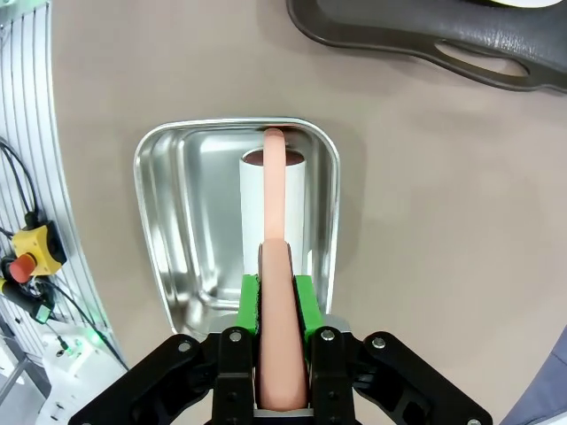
[request] What is the distance between the white roller seen at x=252, y=208 and the pan seen at x=186, y=212, measured point to point?
A: 8.7 centimeters
B: 16.2 centimeters
[reply] A
[request] Work out which of the white roller seen at x=252, y=208 and point x=245, y=102 is closer to the camera.
A: the white roller seen at x=252, y=208
B: point x=245, y=102
[reply] A
[request] Not the pixel distance, the real one: how far is point x=246, y=67 from point x=42, y=295?
A: 32.7 centimeters
B: 18.2 centimeters
C: 58.4 centimeters
[reply] C
[request] Estimate the camera's range to point x=135, y=142.
A: 93.7 centimeters
B: 47.4 centimeters
C: 12.1 centimeters
D: 24.0 centimeters
[reply] D
